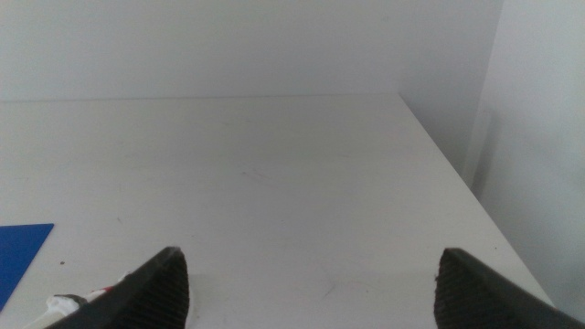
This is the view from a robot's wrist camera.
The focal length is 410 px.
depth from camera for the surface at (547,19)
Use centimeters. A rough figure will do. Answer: 52
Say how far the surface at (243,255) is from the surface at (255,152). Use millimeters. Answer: 174
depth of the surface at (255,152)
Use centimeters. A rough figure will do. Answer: 49
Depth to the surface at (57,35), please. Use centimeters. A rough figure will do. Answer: 58
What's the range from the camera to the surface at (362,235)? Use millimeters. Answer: 371
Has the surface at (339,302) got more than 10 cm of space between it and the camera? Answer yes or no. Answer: yes
